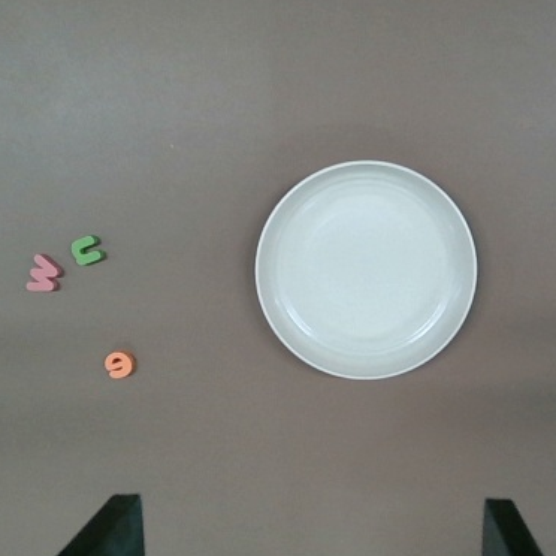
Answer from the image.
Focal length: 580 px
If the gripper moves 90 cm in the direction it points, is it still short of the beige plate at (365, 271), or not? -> no
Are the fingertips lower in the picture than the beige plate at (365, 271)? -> Yes.
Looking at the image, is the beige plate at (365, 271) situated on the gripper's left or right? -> Easy: right.
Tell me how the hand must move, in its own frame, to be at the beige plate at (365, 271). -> Move the gripper 2.3 cm right, 4.4 cm up and 38.1 cm forward.
